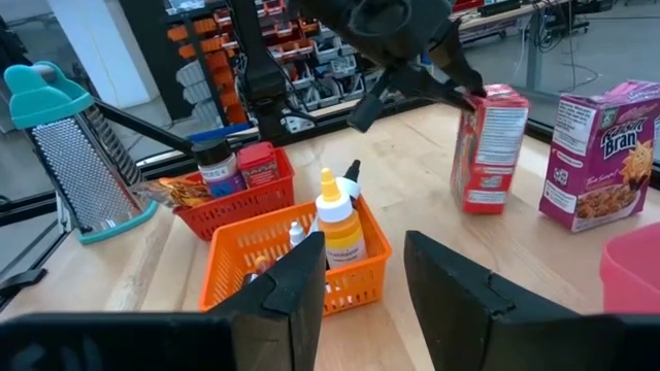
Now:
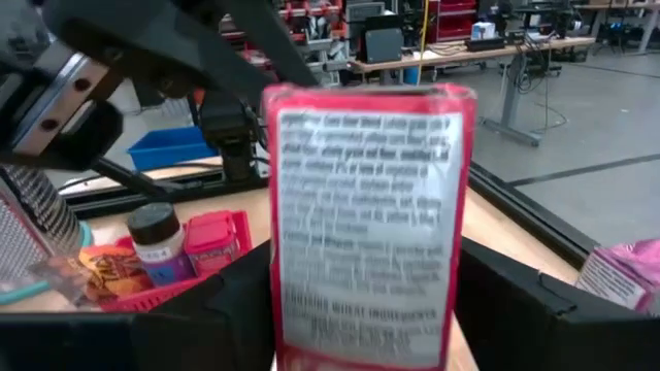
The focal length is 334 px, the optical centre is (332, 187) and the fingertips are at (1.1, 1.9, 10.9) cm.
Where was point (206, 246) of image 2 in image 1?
[255, 163]
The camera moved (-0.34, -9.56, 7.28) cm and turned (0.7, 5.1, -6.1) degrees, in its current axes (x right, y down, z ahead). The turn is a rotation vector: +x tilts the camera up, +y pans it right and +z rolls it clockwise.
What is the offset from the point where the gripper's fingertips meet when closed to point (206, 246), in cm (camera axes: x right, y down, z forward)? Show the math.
Match in image 1: (255, 163)
Lens distortion: small
With the camera's turn undone = (255, 163) rotated by (-0.7, -5.1, 6.1) degrees = (226, 157)
Disparity in y = 157 - 246 = -89 px
Pixels from centre = 157 - 187 = -30 px
Depth = (focal length × move down - pixels from centre × move ahead) / disparity = (334 × (-9.56) - (-30) × 7.28) / (-89) = (-3193.04 - (-218.4)) / (-89) = -2974.64 / (-89) = 33.4 cm
Right of the camera = (x - centre x) × depth / focal length = (206 - 332) × 33.4 / 334 = -12.6 cm
Down from the camera = (y - centre y) × depth / focal length = (246 - 187) × 33.4 / 334 = 5.9 cm
Offset = (right, down, depth) - fingertips = (-12.6, 5.9, 33.4) - (1.1, 1.9, 10.9) = (-13.7, 4.0, 22.5) cm
Is that point where the fingertips would close? no
